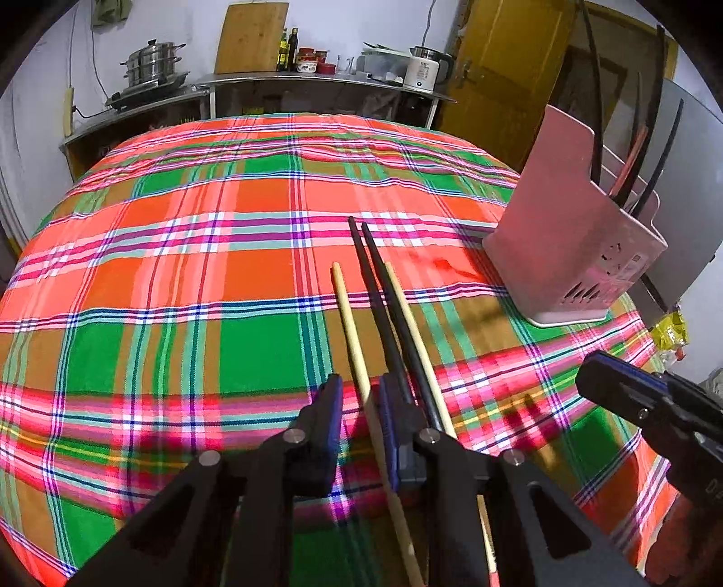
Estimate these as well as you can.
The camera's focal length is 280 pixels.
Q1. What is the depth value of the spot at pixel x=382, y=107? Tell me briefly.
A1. The spot at pixel x=382, y=107 sits 1231 mm from the camera.

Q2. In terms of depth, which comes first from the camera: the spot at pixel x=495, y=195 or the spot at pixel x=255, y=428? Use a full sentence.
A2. In the depth comparison of the spot at pixel x=495, y=195 and the spot at pixel x=255, y=428, the closer one is the spot at pixel x=255, y=428.

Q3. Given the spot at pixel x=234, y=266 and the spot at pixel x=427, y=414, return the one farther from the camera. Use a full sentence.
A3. For the spot at pixel x=234, y=266 versus the spot at pixel x=427, y=414, the deeper object is the spot at pixel x=234, y=266.

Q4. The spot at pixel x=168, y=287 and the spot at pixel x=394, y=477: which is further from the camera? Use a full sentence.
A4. Between the spot at pixel x=168, y=287 and the spot at pixel x=394, y=477, the one lying at greater depth is the spot at pixel x=168, y=287.

